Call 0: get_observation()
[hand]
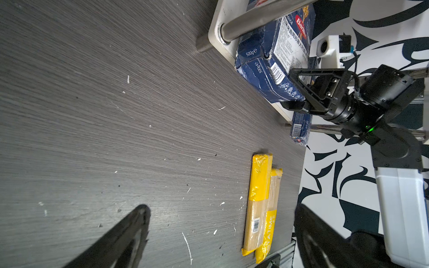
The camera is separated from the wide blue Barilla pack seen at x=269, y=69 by 21.2 centimeters.
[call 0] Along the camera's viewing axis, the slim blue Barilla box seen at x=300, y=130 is 45.1 centimeters out.
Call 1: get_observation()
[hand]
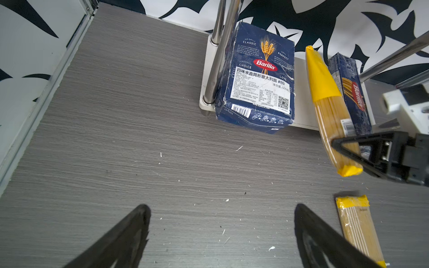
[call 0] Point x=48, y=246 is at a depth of 16.4 centimeters.
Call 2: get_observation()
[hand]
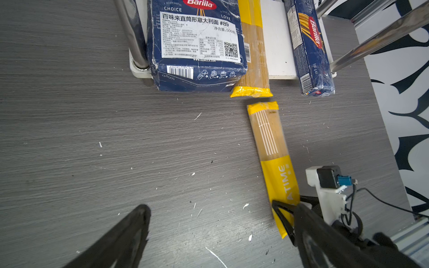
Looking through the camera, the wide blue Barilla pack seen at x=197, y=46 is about 21.6 centimeters away.
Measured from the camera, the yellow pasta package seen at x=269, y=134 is 33.5 centimeters away.
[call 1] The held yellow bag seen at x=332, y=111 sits 29.9 centimeters from the camera.
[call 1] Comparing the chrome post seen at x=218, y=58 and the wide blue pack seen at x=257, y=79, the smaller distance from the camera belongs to the chrome post.
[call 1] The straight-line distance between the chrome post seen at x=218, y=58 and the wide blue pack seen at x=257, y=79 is 10.9 centimeters.
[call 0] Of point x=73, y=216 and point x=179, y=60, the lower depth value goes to point x=73, y=216.
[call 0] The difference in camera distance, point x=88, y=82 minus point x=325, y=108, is -5.8 centimeters.
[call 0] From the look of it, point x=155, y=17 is 22.7 centimeters from the camera.
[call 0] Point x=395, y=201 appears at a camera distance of 27.7 centimeters.
